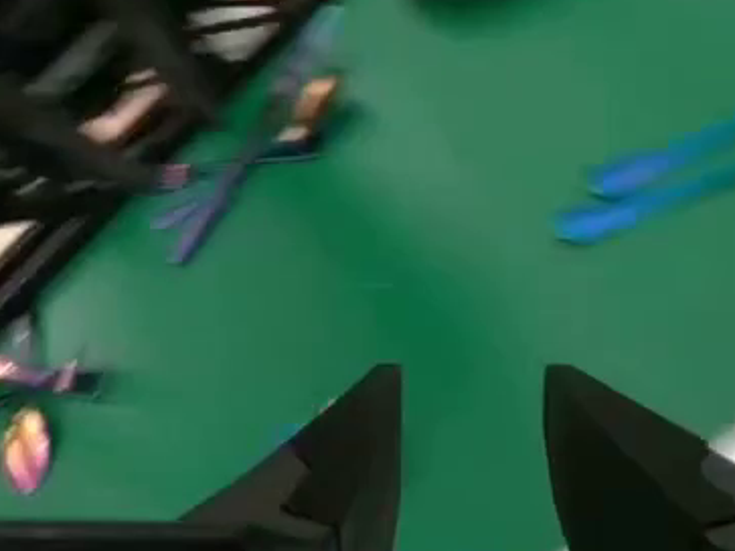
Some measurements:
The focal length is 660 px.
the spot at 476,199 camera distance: 35.9 centimeters
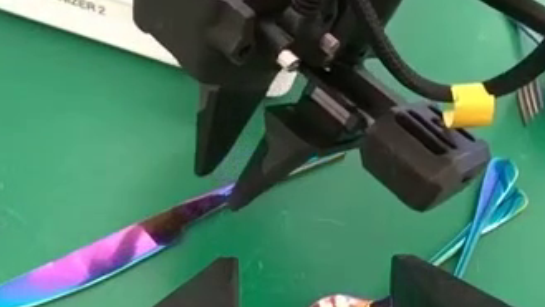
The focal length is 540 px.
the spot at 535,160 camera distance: 39.2 centimeters
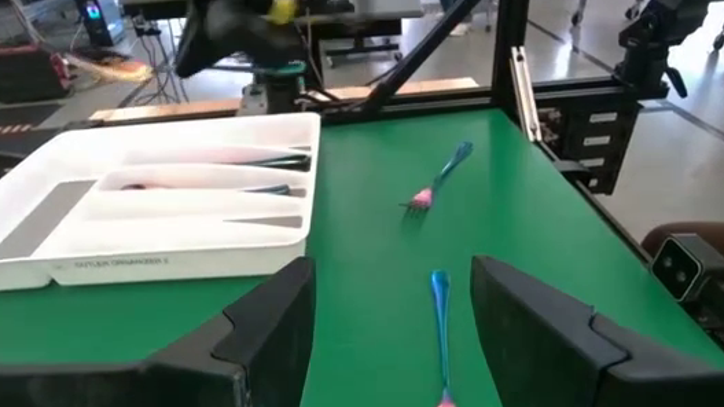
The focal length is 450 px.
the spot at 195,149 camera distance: 61.3 centimeters
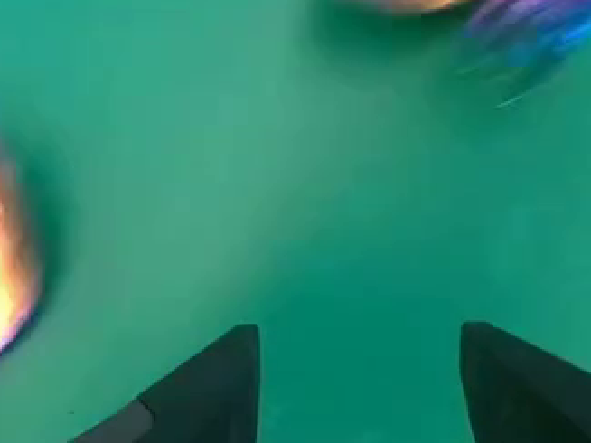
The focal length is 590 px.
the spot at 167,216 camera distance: 15.6 centimeters
